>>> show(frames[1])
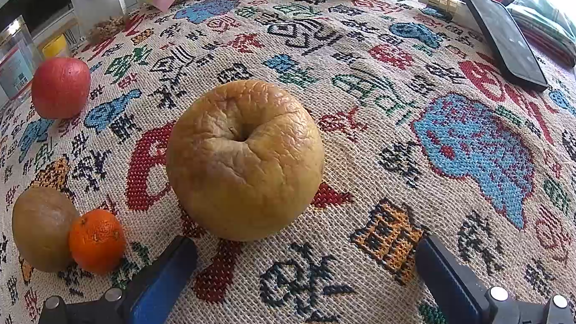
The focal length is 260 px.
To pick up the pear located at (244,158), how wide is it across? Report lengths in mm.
57 millimeters

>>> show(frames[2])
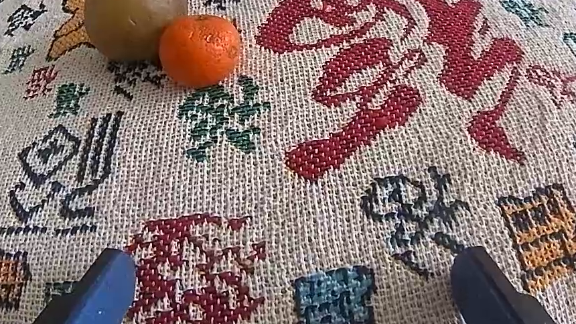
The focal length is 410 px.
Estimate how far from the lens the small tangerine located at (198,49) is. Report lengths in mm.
151 millimeters

